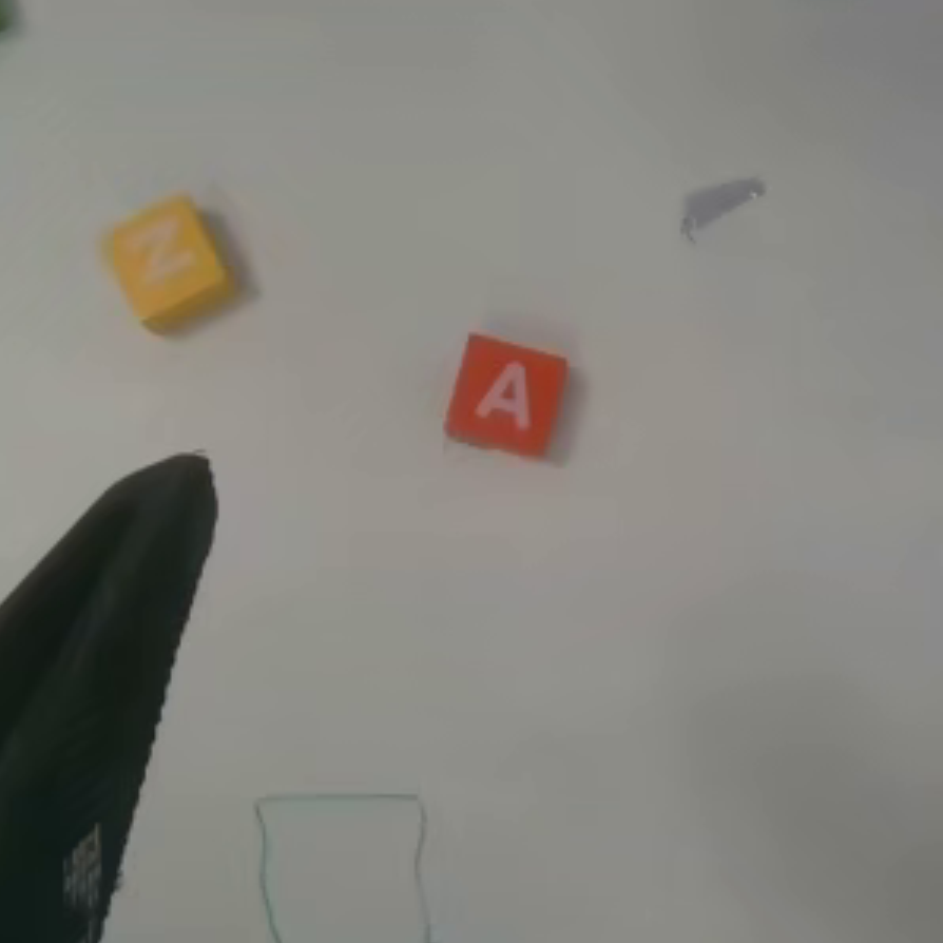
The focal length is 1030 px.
Q: Estimate the true distance between the yellow block near x=172, y=273 and the green-outlined square near x=340, y=836. (Unit: inches)
A: 6.9 inches.
Q: I'm wondering whether the yellow block is less wide than 3 inches. Reply YES or NO.
A: YES.
Q: What is the distance between the camera and the green-outlined square near x=340, y=836, in inches?
A: 12.2 inches.
